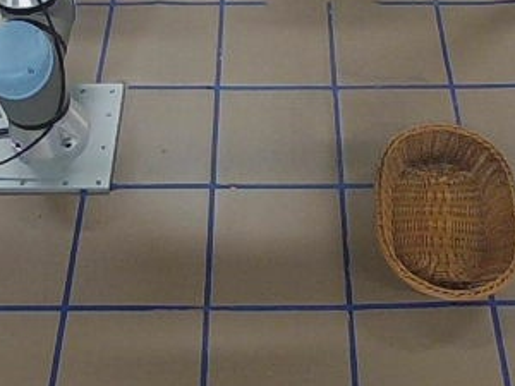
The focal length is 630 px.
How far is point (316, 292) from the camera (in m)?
1.077
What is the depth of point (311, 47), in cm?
135.7
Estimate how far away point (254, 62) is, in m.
1.339
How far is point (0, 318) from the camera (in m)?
1.056
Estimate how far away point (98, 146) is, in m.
1.216
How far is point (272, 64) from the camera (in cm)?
133.5
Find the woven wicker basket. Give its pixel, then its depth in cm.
(459, 182), 116.2 cm
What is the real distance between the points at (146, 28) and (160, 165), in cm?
36.4
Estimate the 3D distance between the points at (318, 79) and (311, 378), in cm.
62.3
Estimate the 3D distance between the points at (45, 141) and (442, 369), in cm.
79.0
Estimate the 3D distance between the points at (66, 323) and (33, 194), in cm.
27.0
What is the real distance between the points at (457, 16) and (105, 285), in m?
0.945
